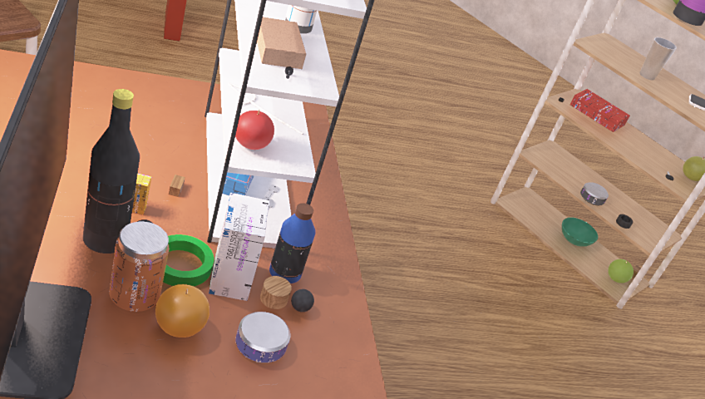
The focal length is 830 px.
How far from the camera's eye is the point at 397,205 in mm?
2781

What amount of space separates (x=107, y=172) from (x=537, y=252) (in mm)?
1811

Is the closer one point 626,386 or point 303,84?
point 303,84

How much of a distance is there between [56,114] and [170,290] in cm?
31.9

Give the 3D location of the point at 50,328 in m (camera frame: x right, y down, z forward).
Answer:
(-0.457, 0.195, 1.249)

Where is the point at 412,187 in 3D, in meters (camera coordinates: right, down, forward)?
(0.211, -0.042, 2.888)

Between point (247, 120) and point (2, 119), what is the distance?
0.54 meters

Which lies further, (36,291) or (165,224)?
(165,224)

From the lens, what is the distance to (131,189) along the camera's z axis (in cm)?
135.5

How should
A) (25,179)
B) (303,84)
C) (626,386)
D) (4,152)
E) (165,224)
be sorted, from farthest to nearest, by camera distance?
(626,386)
(165,224)
(303,84)
(25,179)
(4,152)

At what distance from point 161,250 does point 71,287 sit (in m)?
0.18

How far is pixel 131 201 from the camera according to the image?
54.21 inches

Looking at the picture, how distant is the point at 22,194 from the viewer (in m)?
0.97

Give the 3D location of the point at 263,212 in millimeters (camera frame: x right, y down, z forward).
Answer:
(-149, 21, 1373)

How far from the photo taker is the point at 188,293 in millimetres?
1287

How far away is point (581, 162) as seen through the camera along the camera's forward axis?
2.88 m

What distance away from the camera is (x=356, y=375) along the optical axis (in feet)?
4.45

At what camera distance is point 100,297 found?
52.59 inches

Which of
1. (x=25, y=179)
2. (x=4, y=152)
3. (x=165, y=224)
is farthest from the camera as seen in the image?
(x=165, y=224)

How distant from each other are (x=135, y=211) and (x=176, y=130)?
28.7cm

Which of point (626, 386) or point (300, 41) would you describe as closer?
point (300, 41)

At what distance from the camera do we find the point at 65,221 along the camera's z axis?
1.45 m

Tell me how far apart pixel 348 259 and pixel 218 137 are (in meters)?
0.41
